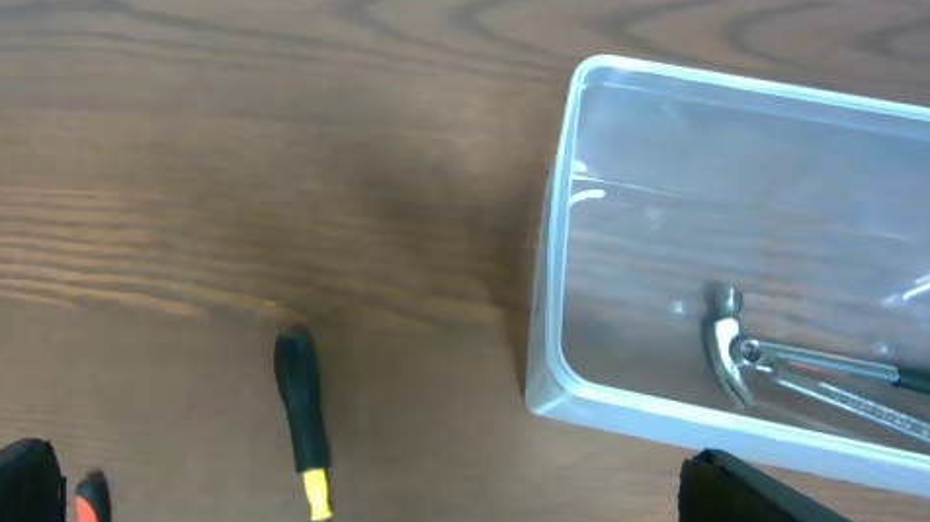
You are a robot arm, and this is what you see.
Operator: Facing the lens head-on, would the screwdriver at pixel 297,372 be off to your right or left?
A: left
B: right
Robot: B
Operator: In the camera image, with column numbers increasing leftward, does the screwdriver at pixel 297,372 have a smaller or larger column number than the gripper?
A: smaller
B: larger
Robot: B
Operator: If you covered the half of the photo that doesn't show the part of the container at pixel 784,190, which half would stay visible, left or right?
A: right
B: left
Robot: A
